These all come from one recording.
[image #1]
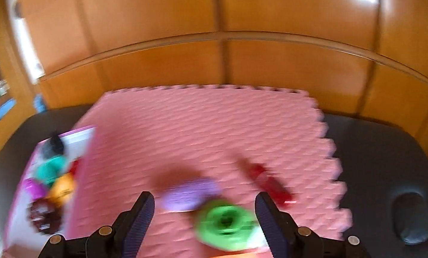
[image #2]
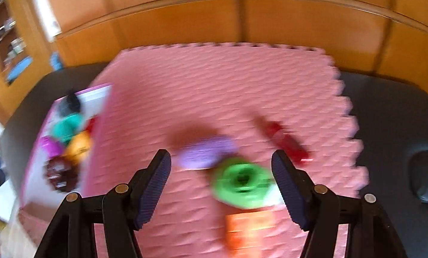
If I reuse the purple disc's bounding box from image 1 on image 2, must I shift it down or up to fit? up
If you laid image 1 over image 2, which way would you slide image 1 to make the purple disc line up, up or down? up
